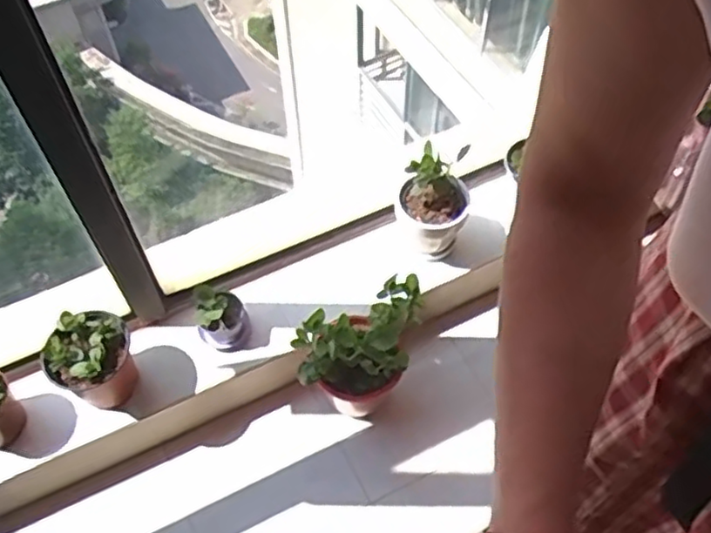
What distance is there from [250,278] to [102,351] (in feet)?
1.07

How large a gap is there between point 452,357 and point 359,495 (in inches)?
12.94

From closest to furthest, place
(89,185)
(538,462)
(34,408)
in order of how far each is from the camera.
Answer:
1. (538,462)
2. (89,185)
3. (34,408)

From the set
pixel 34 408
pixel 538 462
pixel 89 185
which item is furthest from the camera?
pixel 34 408

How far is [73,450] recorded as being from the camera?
3.734 ft

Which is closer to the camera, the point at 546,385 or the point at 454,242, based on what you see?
the point at 546,385

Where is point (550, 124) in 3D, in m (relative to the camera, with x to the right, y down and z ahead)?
(0.101, -0.074, 0.361)

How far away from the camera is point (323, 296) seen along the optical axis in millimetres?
1396

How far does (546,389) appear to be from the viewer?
0.38m

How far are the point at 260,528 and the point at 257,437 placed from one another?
16.1cm

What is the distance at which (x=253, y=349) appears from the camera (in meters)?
1.24

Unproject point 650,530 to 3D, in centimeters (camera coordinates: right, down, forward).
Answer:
(28.9, 26.0, 68.8)

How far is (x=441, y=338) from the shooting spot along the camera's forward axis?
4.602 ft

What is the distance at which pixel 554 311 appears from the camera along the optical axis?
378 mm

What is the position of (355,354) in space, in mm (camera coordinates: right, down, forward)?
(0, 145, 1141)

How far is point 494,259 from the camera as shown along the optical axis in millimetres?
1365

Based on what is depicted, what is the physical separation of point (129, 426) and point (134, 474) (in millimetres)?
131

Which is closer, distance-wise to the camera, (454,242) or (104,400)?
(104,400)

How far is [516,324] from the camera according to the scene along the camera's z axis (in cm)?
37.9

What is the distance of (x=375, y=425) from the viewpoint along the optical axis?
1.29 meters

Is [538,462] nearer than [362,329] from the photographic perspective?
Yes

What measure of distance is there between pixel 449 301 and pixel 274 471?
1.583 feet

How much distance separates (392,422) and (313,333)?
297mm
